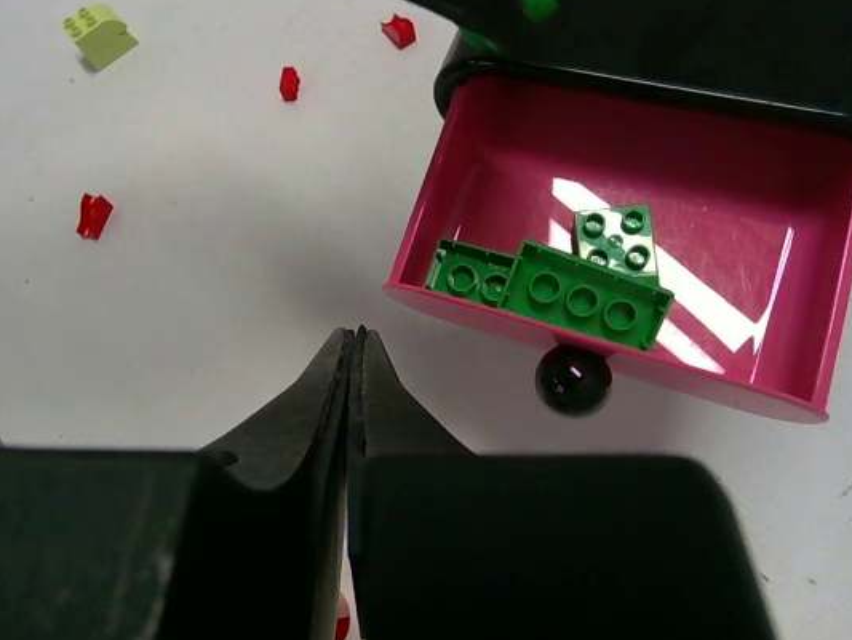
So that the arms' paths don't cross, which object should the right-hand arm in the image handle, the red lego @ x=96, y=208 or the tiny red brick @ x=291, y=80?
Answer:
the tiny red brick
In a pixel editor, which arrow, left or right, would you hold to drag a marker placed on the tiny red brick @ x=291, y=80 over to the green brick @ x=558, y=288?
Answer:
right
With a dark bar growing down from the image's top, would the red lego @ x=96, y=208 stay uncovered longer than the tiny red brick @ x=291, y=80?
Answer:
yes
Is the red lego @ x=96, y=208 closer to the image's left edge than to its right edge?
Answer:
yes
